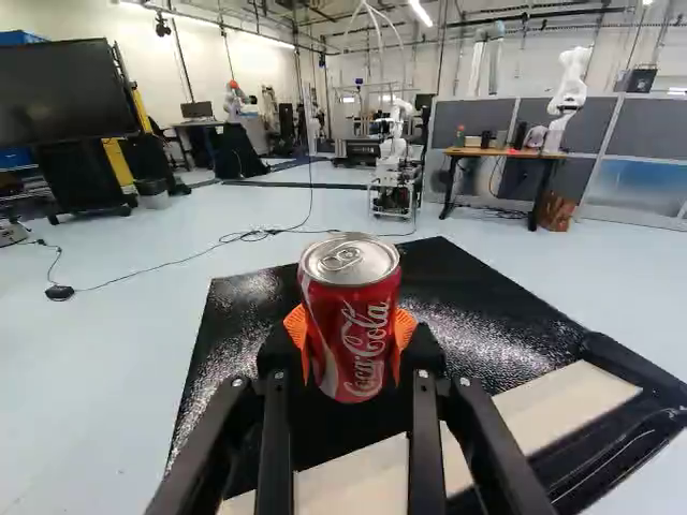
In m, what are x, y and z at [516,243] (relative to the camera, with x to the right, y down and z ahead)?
(1.534, -0.256, 2.365)

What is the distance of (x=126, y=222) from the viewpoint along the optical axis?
303.3cm

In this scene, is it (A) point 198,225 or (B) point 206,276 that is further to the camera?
(A) point 198,225

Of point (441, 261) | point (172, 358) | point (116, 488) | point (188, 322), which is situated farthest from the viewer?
point (188, 322)

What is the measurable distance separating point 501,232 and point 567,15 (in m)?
7.217

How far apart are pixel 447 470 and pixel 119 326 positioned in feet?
6.300

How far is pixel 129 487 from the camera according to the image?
31.70 inches

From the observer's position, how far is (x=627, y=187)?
8.329 ft

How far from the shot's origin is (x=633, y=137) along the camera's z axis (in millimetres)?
2349

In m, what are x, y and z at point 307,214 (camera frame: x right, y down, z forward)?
(-0.543, -0.691, 3.138)

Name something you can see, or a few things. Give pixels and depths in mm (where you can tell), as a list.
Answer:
- red soda can (355, 323)
- pale strip (574, 401): 236 mm

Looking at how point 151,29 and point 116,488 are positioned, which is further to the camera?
point 151,29

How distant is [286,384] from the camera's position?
11.6cm

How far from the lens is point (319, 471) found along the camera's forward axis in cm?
20.1

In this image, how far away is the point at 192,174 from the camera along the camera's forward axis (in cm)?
541.9

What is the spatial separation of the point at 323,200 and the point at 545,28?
7299mm

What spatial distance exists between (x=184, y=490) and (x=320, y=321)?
3.26 inches

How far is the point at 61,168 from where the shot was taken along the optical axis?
2.823 m
